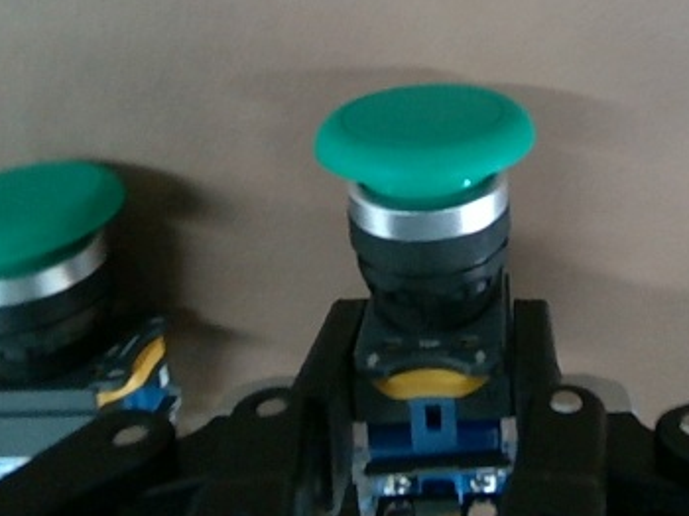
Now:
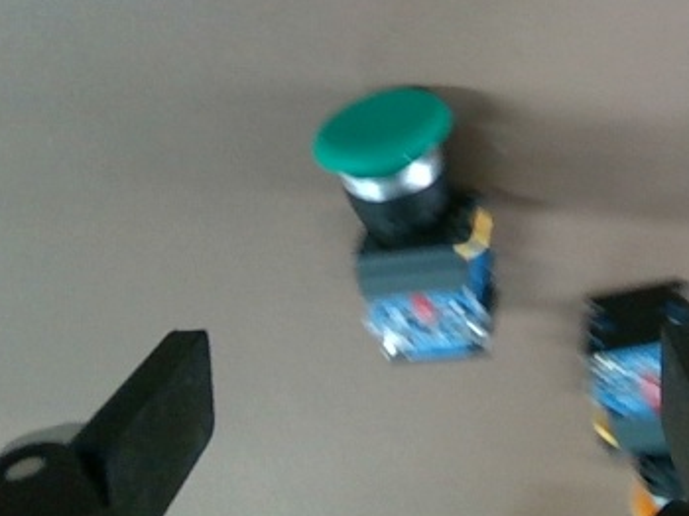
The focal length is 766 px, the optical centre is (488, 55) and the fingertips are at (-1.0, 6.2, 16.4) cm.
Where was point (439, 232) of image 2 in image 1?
[84, 369]
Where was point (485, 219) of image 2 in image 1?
[156, 355]
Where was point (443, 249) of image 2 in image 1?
[81, 395]
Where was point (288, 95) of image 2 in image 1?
out of view
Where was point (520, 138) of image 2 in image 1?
[226, 246]
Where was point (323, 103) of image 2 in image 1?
out of view
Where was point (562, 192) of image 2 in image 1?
[279, 323]
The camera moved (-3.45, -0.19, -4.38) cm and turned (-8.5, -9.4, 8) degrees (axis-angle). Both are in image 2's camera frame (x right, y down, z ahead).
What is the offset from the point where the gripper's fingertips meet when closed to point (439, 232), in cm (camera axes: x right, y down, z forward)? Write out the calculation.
In image 1: (84, 369)
Lens distortion: small
Corrected for the turn = (84, 369) rotated by (8.5, 9.4, -8) degrees = (282, 267)
Shift in x = 282 - 439 = -157 px
Pixels from centre = 282 - 488 = -206 px
Depth = (focal length * move right - pixels from centre * move ahead) / shift = (766 * (-3.45) - (-206) * (-4.38)) / (-157) = (-2642.7 - 902.28) / (-157) = -3544.98 / (-157) = 22.6 cm
Right of the camera = (x - centre x) * depth / focal length = (439 - 488) * 22.6 / 766 = -1.4 cm
Down from the camera = (y - centre y) * depth / focal length = (232 - 55) * 22.6 / 766 = 5.2 cm
Offset = (right, down, depth) - fingertips = (-1.4, 5.2, 22.6) - (-1.0, 6.2, 16.4) = (-0.4, -1.0, 6.2) cm
Would the fingertips close on that exact spot? no
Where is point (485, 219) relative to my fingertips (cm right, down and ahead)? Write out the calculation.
In image 1: (156, 355)
Lens distortion: small
Corrected for the turn = (156, 355) rotated by (8.5, 9.4, -8) degrees = (340, 249)
Shift in x = 340 - 485 = -145 px
Pixels from centre = 340 - 488 = -148 px
Depth = (focal length * move right - pixels from centre * move ahead) / shift = (766 * (-3.45) - (-148) * (-4.38)) / (-145) = (-2642.7 - 648.24) / (-145) = -3290.94 / (-145) = 22.7 cm
Right of the camera = (x - centre x) * depth / focal length = (485 - 488) * 22.7 / 766 = -0.1 cm
Down from the camera = (y - centre y) * depth / focal length = (219 - 55) * 22.7 / 766 = 4.9 cm
Offset = (right, down, depth) - fingertips = (-0.1, 4.9, 22.7) - (-1.0, 6.2, 16.4) = (0.9, -1.3, 6.3) cm
Would the fingertips close on that exact spot? no
